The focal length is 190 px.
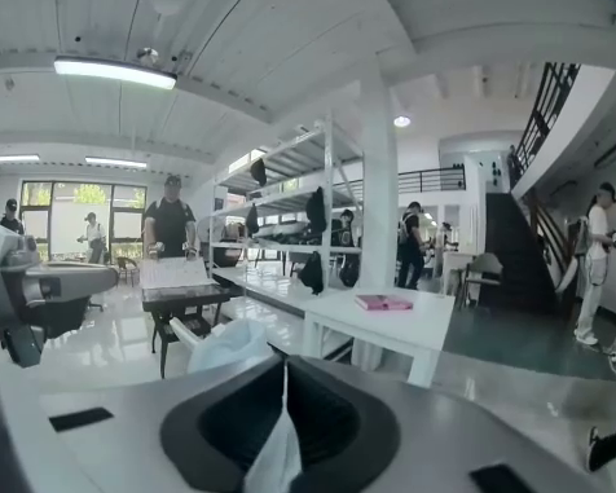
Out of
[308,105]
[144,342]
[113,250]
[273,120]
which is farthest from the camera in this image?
[113,250]

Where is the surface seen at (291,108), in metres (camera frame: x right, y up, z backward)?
(-0.177, 1.771, -2.217)

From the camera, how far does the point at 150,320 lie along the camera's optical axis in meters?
2.077

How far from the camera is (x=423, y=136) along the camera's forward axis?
6508 mm

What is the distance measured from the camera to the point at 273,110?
8.023 feet

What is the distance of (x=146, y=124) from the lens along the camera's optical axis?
224.7 cm

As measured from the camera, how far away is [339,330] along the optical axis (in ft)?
2.548

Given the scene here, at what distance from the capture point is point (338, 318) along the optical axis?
767 mm

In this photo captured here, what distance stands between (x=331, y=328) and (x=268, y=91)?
266.8 cm

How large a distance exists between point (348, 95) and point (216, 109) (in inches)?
70.44

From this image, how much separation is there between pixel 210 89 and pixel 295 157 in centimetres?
142.6

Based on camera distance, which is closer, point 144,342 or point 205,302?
point 205,302

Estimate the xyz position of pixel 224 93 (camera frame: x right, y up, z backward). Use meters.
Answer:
(-0.975, 1.892, -1.938)

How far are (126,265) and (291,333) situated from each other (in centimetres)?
437.9

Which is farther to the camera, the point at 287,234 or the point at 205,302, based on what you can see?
the point at 287,234

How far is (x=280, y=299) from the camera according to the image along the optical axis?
1.588m

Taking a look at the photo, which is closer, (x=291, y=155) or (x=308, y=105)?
(x=291, y=155)

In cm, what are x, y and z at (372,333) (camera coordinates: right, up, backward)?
(24.0, -31.6, -66.6)

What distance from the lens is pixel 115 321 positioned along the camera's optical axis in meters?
1.797

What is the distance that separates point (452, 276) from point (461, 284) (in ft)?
0.959

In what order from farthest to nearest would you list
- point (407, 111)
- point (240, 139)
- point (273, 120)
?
point (407, 111) > point (240, 139) > point (273, 120)

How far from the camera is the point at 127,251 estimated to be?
12.454ft

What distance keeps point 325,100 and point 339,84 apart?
24.2cm
